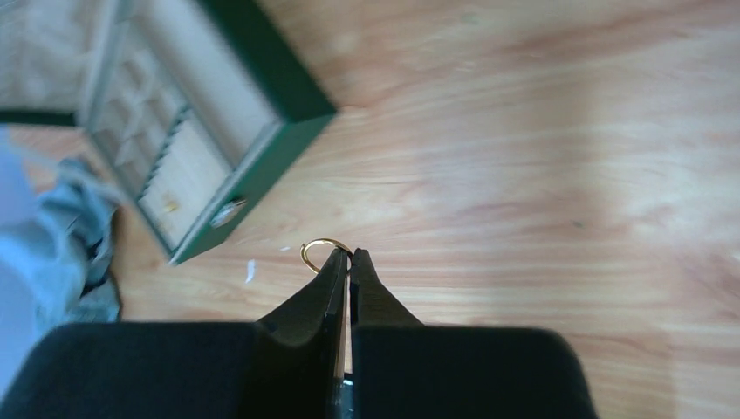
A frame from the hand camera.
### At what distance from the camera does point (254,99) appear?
It's about 26.6 cm away.

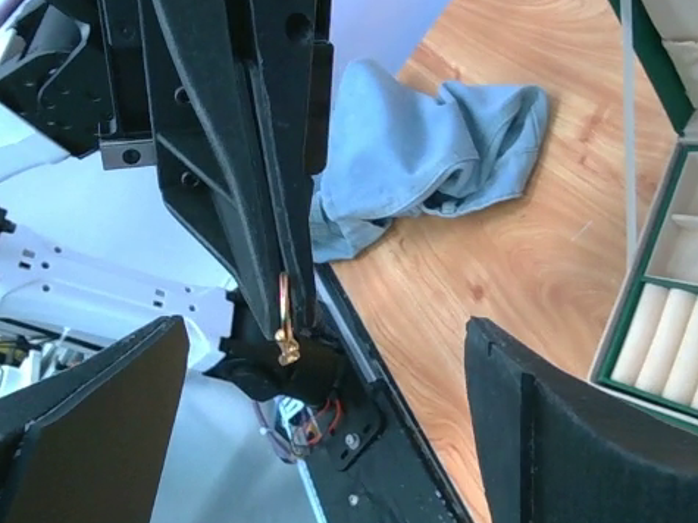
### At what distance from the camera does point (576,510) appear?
It's about 7.6 cm away.

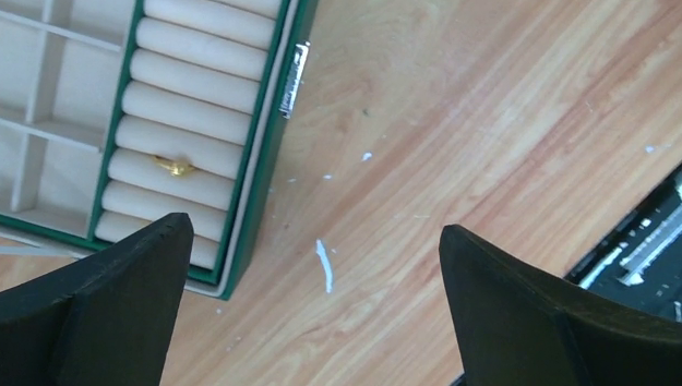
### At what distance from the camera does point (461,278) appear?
It's about 13.1 cm away.

